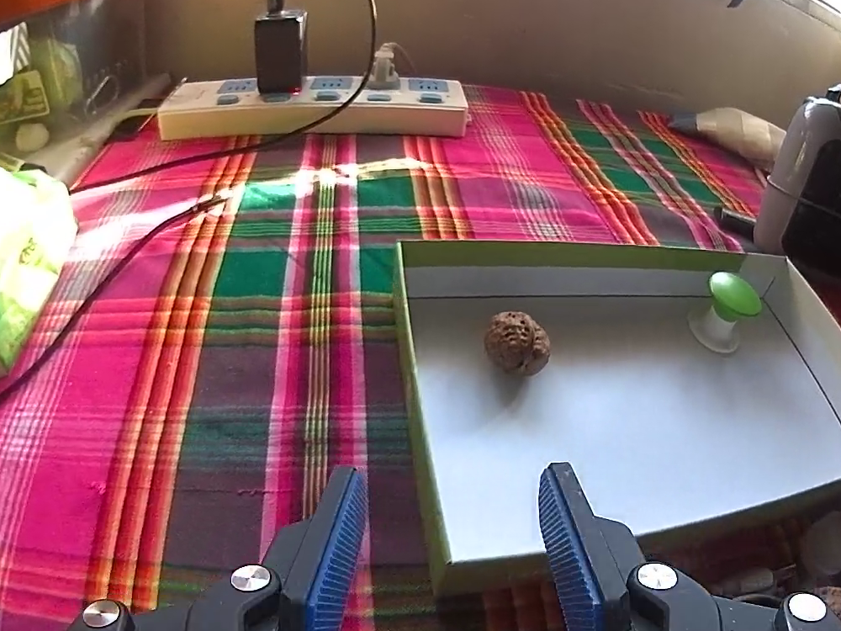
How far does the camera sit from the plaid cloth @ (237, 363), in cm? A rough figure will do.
Roughly 22 cm.
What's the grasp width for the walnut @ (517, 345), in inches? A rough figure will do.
roughly 1 in
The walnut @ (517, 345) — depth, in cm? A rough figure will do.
I'd say 21 cm.
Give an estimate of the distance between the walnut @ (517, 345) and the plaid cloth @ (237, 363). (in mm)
Around 121 mm.
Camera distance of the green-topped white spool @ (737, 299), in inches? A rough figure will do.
Approximately 9 in.
